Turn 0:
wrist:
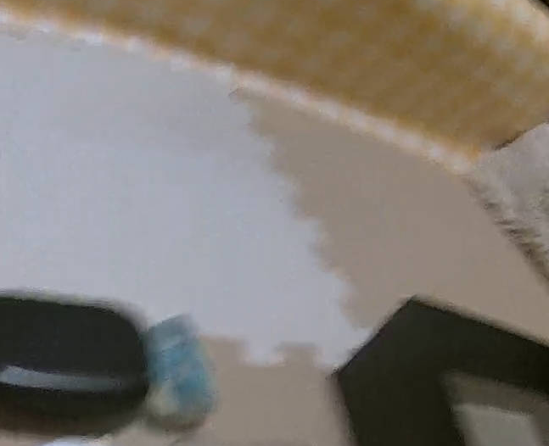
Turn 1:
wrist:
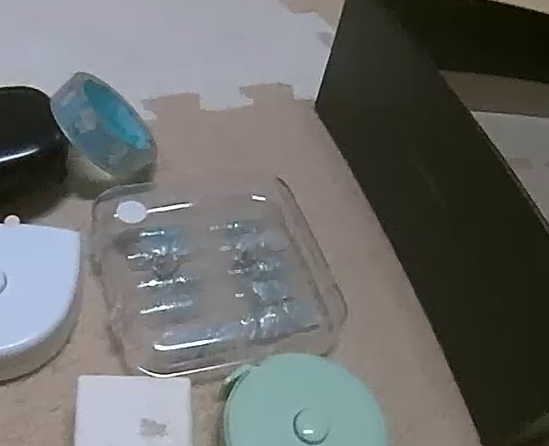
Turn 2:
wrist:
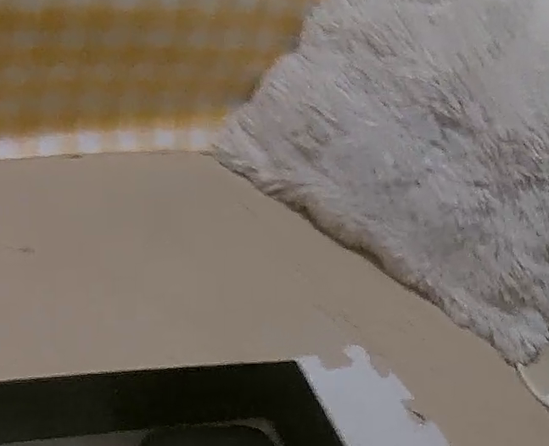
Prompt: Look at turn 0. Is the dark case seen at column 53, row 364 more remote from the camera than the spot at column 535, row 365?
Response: no

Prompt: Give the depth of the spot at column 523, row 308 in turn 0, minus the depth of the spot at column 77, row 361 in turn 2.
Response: 213 mm

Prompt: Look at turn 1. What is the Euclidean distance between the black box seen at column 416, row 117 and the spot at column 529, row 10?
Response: around 121 mm

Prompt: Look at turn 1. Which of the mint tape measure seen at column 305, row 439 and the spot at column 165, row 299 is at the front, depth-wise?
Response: the mint tape measure seen at column 305, row 439

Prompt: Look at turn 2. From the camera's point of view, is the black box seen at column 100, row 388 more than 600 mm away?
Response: no

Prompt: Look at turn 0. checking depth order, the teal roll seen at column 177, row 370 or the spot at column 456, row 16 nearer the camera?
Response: the teal roll seen at column 177, row 370

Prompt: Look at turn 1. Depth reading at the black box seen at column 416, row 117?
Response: around 221 mm

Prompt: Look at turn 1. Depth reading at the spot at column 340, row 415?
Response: around 177 mm

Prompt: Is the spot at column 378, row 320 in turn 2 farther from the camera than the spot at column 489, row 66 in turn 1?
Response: yes

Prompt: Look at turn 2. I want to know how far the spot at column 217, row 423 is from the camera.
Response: around 322 mm

